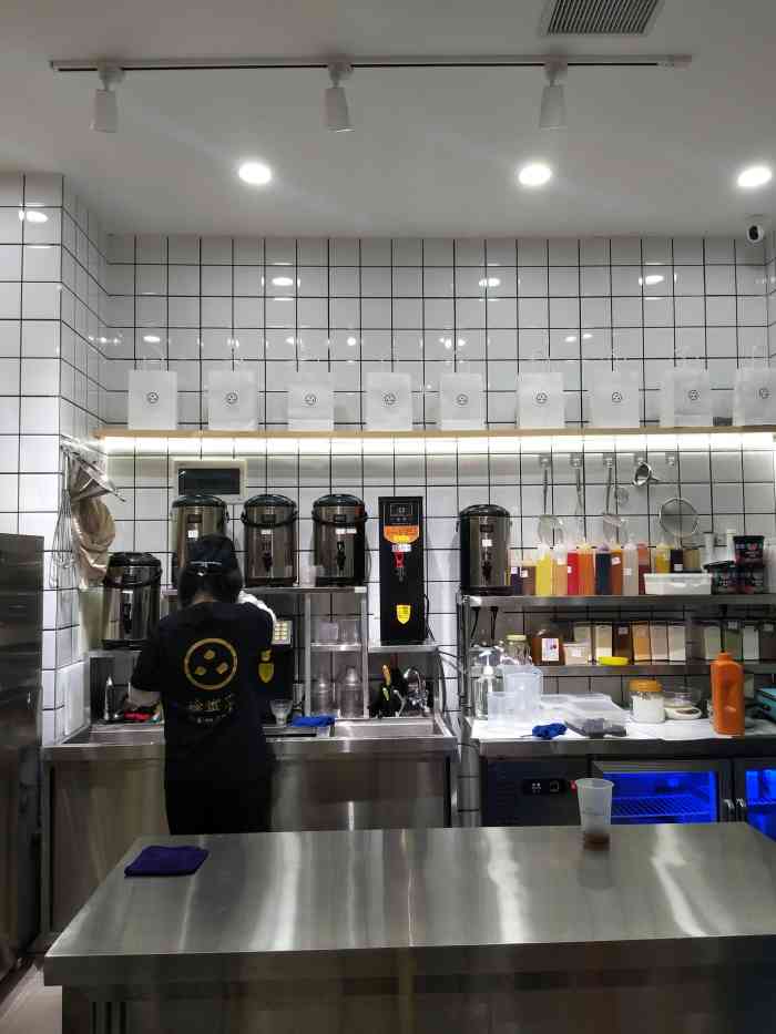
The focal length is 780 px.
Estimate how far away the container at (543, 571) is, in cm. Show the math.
Edge pixels: (544, 544), (543, 597)
Real size: about 23.3 cm
Size in the image = sqrt((544 - 543)^2 + (597 - 544)^2) = 53 px
Distance = focal length * real size / size in the image = 780 * 23.3 / 53 = 342.9 cm
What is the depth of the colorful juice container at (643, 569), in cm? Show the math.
Edge pixels: (642, 544), (643, 593)
Real size: about 22.5 cm
Size in the image = sqrt((643 - 642)^2 + (593 - 544)^2) = 49 px
Distance = focal length * real size / size in the image = 780 * 22.5 / 49 = 358.2 cm
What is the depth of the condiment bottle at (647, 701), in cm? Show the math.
Edge pixels: (647, 679), (647, 724)
Real size: about 19.7 cm
Size in the image = 724 - 679 = 45 px
Distance = focal length * real size / size in the image = 780 * 19.7 / 45 = 341.5 cm
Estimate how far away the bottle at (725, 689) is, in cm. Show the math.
Edge pixels: (726, 652), (727, 736)
Real size: about 34.0 cm
Size in the image = sqrt((727 - 726)^2 + (736 - 652)^2) = 84 px
Distance = focal length * real size / size in the image = 780 * 34.0 / 84 = 315.7 cm
